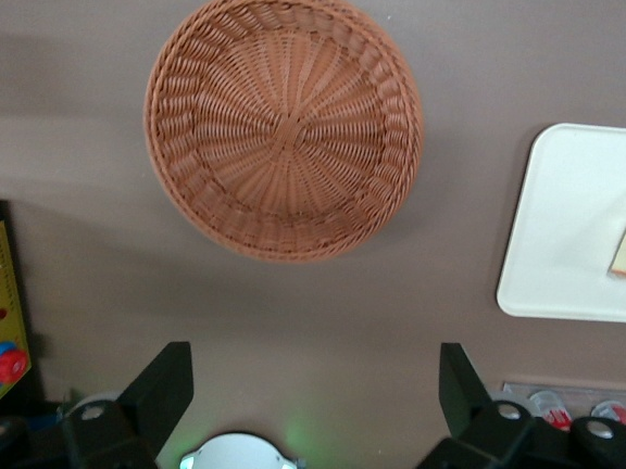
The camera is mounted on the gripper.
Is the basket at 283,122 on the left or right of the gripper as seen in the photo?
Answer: Hmm, left.
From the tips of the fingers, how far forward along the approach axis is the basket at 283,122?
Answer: The basket at 283,122: 33.8 centimeters.
